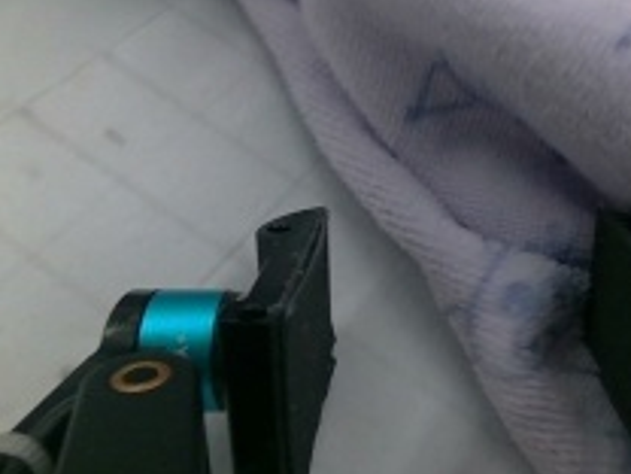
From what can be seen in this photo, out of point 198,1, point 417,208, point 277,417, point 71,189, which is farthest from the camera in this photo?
point 198,1

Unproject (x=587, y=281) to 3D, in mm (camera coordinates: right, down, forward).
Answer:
(39, 6, 90)

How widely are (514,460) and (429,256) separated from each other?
35mm

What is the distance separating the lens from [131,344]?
3.00 inches

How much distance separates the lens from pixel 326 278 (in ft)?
0.294

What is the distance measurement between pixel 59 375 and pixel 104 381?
39mm

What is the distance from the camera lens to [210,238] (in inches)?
4.60

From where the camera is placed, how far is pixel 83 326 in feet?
0.351

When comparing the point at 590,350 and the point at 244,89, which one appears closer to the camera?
the point at 590,350

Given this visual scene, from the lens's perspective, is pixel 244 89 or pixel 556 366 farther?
pixel 244 89

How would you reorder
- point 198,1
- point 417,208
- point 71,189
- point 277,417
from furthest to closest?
point 198,1
point 71,189
point 417,208
point 277,417

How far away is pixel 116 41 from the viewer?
0.138m

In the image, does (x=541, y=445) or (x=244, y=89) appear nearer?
(x=541, y=445)

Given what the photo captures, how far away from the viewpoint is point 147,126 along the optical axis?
0.420 feet

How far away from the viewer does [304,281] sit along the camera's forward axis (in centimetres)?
8.0

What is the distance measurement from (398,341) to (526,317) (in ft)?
0.089

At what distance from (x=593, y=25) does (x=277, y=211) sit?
65 millimetres

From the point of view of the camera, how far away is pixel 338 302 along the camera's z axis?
113 millimetres

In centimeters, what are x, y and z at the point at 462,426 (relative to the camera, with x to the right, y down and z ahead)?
(2.4, 3.0, 10.3)

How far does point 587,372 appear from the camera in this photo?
88 millimetres

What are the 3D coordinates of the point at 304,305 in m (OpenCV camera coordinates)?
(-0.001, 0.008, 0.079)

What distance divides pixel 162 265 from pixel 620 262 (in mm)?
72

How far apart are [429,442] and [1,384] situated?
64 mm
